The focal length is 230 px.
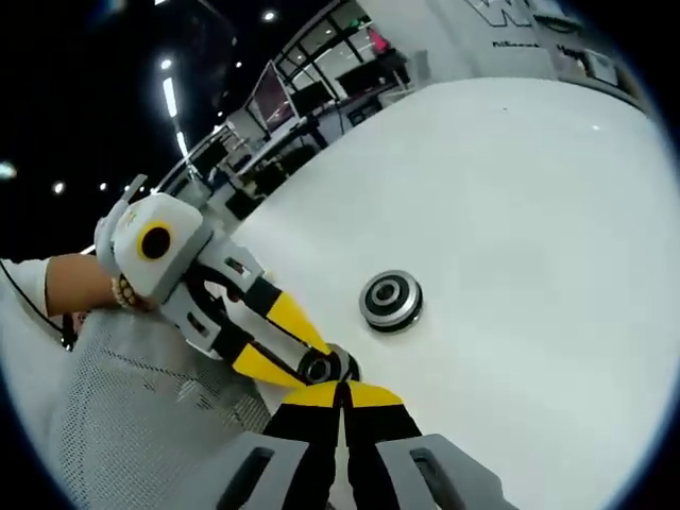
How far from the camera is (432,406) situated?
0.333 feet

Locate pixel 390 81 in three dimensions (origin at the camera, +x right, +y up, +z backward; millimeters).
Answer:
(464, 1834, -1601)

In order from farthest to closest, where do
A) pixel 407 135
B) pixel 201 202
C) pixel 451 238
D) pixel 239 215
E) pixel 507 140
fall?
1. pixel 201 202
2. pixel 239 215
3. pixel 407 135
4. pixel 507 140
5. pixel 451 238

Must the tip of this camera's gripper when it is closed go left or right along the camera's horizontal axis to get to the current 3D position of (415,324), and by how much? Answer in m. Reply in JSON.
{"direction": "right", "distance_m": 0.044}

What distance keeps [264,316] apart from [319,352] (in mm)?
42

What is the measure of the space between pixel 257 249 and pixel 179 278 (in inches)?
8.65

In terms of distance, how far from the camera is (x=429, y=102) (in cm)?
48.0

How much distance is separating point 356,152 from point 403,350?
1.346 feet

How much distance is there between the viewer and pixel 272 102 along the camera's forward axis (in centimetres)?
59.0

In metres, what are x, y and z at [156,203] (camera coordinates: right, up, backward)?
(-0.119, 0.042, -0.103)

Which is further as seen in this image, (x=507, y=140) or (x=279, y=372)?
(x=507, y=140)

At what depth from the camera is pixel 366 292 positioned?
0.505 ft

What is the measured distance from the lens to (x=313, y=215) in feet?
1.05

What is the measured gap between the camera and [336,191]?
1.100ft

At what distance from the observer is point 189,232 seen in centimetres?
12.6

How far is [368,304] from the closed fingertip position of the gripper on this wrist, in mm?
46

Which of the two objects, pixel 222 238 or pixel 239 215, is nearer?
pixel 222 238

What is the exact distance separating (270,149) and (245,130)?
460.5 cm

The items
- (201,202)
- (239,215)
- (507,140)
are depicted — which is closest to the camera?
(507,140)

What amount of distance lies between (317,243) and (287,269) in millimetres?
47

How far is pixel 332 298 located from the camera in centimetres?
19.5

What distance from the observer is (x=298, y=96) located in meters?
1.90

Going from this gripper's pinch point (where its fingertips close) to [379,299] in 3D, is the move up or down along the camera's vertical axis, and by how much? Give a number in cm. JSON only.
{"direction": "up", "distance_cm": 4.2}

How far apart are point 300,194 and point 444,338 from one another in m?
0.37

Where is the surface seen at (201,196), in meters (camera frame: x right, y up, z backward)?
(-2.798, 1.432, -3.647)

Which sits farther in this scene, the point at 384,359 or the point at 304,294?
the point at 304,294

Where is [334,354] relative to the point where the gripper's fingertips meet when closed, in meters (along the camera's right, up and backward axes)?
(-0.010, 0.008, -0.007)
